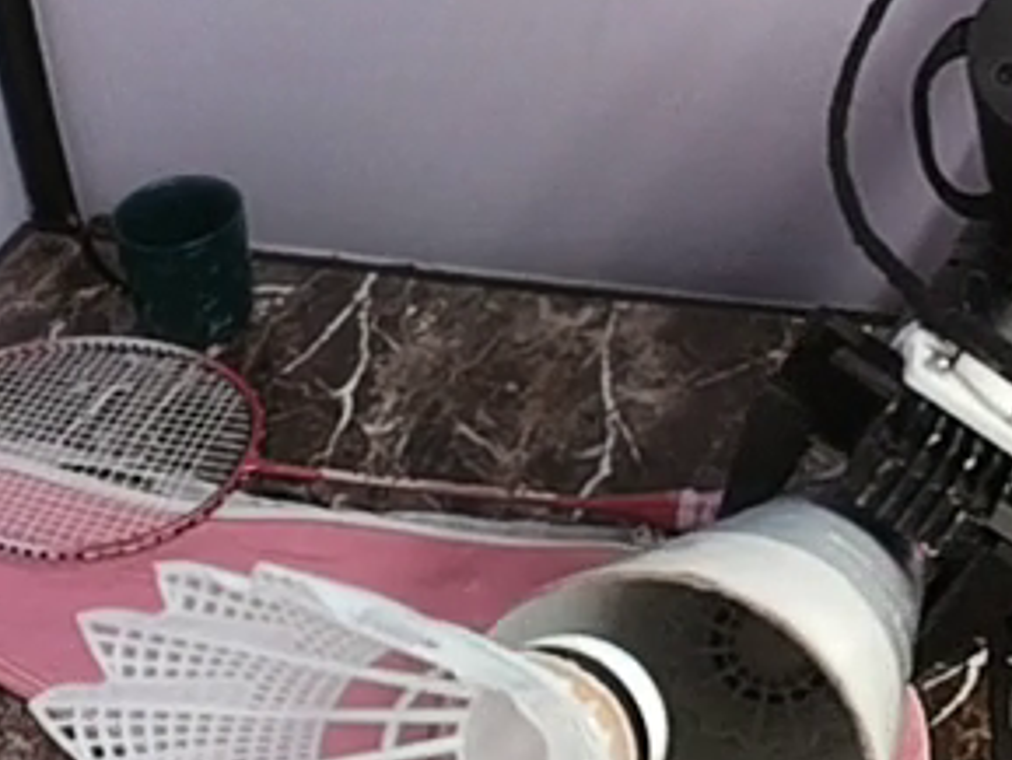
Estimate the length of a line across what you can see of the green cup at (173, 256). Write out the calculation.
True size ≈ 11.2 cm
Edges: (173, 176), (173, 341)
Apparent size = 341 − 176 = 165 px
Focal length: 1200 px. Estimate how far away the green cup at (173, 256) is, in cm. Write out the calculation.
Depth = focal length × true size / apparent size = 1200 × 11.2 / 165 = 81.5 cm
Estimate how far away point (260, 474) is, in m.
0.666
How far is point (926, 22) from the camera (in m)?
0.747
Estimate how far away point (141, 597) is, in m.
0.581
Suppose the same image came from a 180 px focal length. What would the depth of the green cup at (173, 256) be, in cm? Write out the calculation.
Depth = focal length × true size / apparent size = 180 × 11.2 / 165 = 12.2 cm
